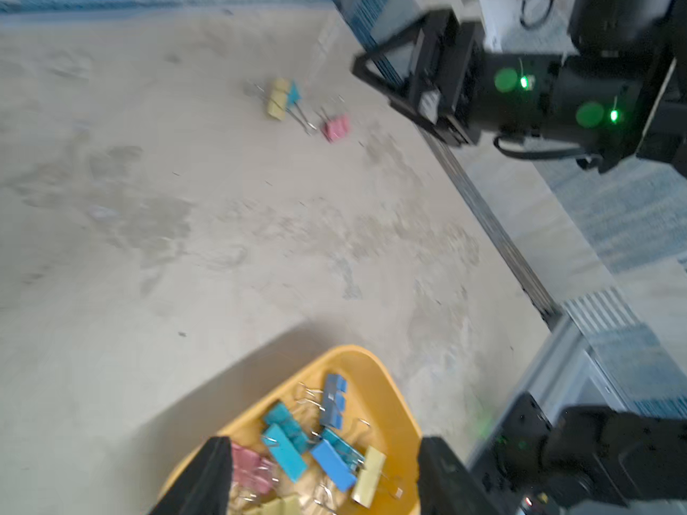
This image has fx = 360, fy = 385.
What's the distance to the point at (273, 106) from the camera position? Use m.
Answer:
I'd say 0.510m.
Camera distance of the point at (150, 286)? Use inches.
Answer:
14.1in or so.
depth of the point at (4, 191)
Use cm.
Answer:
That's 32.4cm.
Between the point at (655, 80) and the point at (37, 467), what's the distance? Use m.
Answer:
~0.503m
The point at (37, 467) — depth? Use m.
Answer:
Close to 0.276m.
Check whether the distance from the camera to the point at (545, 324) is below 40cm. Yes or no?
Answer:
no
